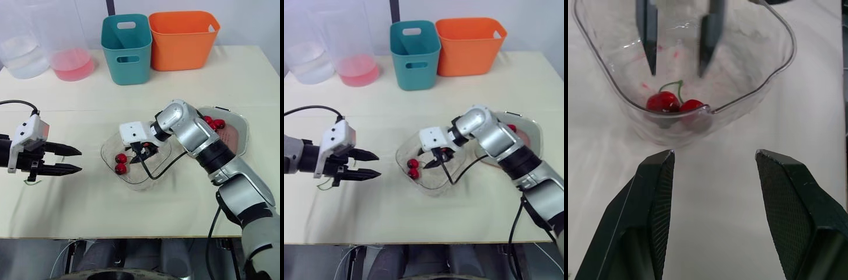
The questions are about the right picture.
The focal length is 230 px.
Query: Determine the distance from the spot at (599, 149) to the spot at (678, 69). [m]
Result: 0.121 m
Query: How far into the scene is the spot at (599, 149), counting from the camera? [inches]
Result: 8.0 in
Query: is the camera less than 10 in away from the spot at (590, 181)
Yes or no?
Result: Yes
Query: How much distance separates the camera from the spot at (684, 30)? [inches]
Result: 10.9 in
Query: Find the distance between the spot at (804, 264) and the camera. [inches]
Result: 2.5 in
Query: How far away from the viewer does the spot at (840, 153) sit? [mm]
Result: 247 mm
